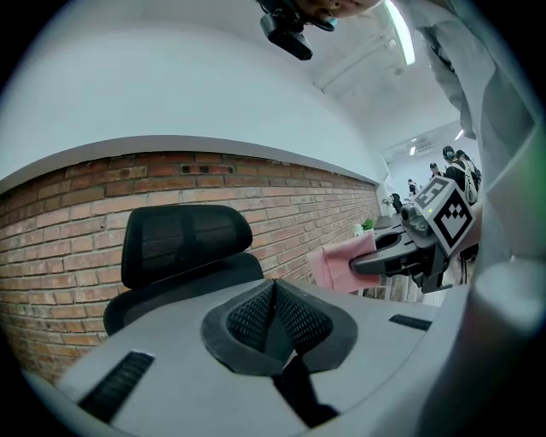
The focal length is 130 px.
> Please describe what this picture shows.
A wide-angle view from a gripper shows a white table with a black office chair behind it, a brick wall, and a second gripper on the right holding a pink cloth.
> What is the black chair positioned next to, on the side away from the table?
The brick wall
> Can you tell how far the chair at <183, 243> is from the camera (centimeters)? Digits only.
27.1
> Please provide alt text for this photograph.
A gripper holds a pink cloth near a white table and a black chair in a room with a brick wall.
